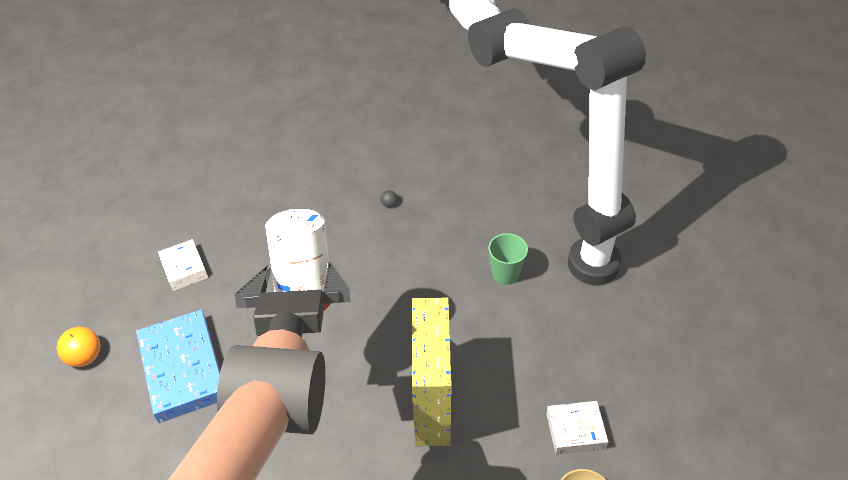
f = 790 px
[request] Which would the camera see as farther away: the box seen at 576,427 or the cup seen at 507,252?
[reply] The cup.
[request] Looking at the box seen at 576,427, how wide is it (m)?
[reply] 0.1 metres.
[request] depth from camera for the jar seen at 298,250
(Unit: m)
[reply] 1.1 metres.
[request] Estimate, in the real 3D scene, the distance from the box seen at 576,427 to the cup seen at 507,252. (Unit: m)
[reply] 0.4 metres.
